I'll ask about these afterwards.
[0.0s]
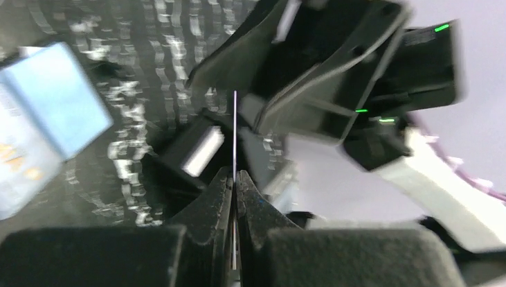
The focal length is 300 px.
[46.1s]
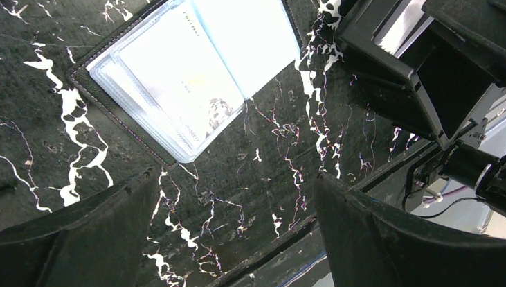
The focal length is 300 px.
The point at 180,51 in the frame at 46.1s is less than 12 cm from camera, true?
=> No
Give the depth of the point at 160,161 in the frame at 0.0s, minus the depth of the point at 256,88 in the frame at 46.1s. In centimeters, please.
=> 12.3
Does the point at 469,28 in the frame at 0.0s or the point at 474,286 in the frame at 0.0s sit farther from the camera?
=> point at 469,28 in the frame at 0.0s
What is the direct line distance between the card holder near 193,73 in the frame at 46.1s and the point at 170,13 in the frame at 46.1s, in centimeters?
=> 4.0
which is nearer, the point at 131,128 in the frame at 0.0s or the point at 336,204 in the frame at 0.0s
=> point at 131,128 in the frame at 0.0s
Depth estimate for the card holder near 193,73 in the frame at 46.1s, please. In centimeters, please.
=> 19.9
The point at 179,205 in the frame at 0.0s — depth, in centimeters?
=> 42.9
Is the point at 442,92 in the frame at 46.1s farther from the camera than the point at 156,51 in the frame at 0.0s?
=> No
